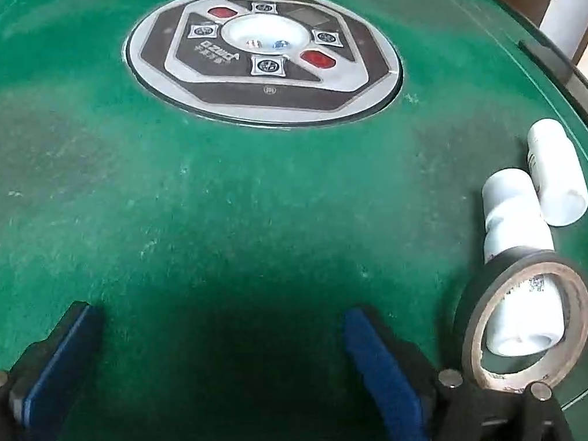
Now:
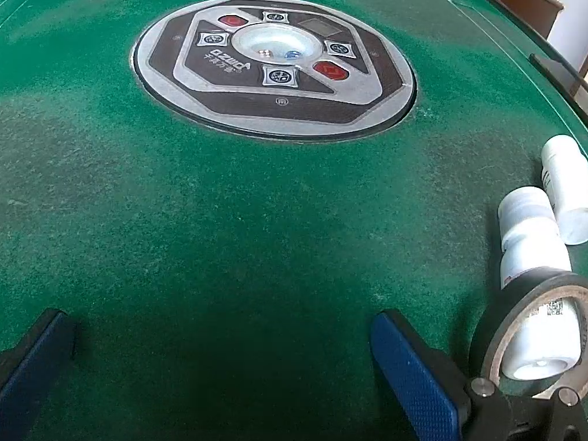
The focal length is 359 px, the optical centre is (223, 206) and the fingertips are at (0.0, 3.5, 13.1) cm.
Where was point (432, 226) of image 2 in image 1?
[416, 207]
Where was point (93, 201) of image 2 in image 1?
[91, 190]
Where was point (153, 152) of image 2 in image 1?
[146, 142]
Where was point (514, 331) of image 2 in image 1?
[494, 307]
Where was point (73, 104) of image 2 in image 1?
[68, 98]
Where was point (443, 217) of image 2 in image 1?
[427, 198]
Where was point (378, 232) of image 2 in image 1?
[362, 213]
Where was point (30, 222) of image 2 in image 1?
[31, 211]
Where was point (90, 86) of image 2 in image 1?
[85, 80]
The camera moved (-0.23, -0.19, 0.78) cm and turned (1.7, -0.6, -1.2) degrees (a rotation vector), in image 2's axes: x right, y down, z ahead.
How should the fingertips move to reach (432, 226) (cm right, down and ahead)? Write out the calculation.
Match in image 1: (416, 207)
Lens distortion: too large to triangulate
Depth ≈ 13.9 cm
Right of the camera ≈ 9.2 cm
Down from the camera ≈ 0.9 cm
Offset = (right, down, depth) - fingertips = (9.2, 0.9, 13.9) - (0.0, 3.5, 13.1) = (9.2, -2.6, 0.8) cm
If I closed now, would that point be between the fingertips? no
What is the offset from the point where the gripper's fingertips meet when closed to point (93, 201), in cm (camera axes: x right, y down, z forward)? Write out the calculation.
Match in image 1: (91, 190)
Lens distortion: small
Corrected for the turn = (91, 190) rotated by (-1.7, 0.6, 1.2) degrees = (96, 198)
Shift in x = 96 - 93 = 3 px, too small to triangulate
Depth ≈ 14.6 cm
Right of the camera ≈ -5.6 cm
Down from the camera ≈ -0.2 cm
Offset = (right, down, depth) - fingertips = (-5.6, -0.2, 14.6) - (0.0, 3.5, 13.1) = (-5.6, -3.7, 1.5) cm
If I closed now, would that point be between the fingertips? no
